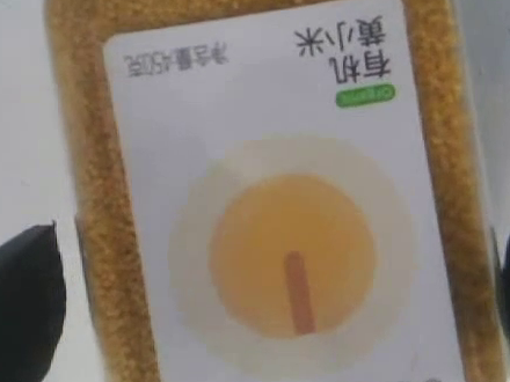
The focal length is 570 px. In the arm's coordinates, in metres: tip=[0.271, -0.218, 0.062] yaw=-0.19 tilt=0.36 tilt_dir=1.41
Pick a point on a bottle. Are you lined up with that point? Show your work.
Bottle: pixel (281, 140)
Spot straight below the gripper: (286, 266)
Offset right in the picture ≈ -0.001 m
Offset up in the picture ≈ 0.026 m
Picture right, in the arm's axes = (cos(yaw), sin(yaw)) = (cos(-0.19), sin(-0.19)) = (0.982, -0.189)
Picture up, in the arm's axes = (-sin(yaw), cos(yaw)) = (0.189, 0.982)
Move = offset right × picture right + offset up × picture up = -0.001 × (0.982, -0.189) + 0.026 × (0.189, 0.982) = (0.004, 0.026) m
Target = tip + move = (0.271, -0.218) + (0.004, 0.026) = (0.275, -0.192) m
Distance to move = √(0.004² + 0.026²) = 0.026 m
Lined up (within 0.02 m)? 0.026 ≥ 0.02, so no
